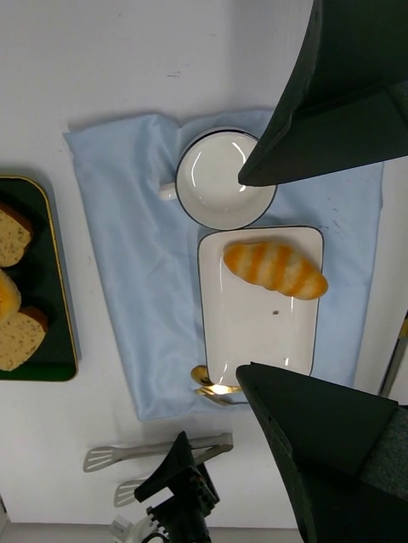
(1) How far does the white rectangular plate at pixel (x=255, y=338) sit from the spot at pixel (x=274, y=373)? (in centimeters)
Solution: 35.3 centimetres
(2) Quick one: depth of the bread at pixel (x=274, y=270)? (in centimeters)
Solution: 39.1 centimetres
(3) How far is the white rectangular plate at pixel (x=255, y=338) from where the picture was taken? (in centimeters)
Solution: 48.2 centimetres
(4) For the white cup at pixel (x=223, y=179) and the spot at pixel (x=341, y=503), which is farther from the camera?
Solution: the white cup at pixel (x=223, y=179)
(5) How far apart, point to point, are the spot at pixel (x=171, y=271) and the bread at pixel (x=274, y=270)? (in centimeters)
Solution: 13.5 centimetres
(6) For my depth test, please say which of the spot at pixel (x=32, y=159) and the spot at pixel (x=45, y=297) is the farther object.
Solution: the spot at pixel (x=45, y=297)
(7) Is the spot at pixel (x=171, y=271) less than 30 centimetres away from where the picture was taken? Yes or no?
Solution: no
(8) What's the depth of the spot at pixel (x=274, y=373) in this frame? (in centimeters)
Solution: 13.7 centimetres
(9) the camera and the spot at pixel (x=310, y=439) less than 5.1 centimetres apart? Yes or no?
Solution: no
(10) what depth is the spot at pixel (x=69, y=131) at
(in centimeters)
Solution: 35.4 centimetres
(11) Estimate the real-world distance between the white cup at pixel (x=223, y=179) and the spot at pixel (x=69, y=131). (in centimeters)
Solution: 17.4 centimetres
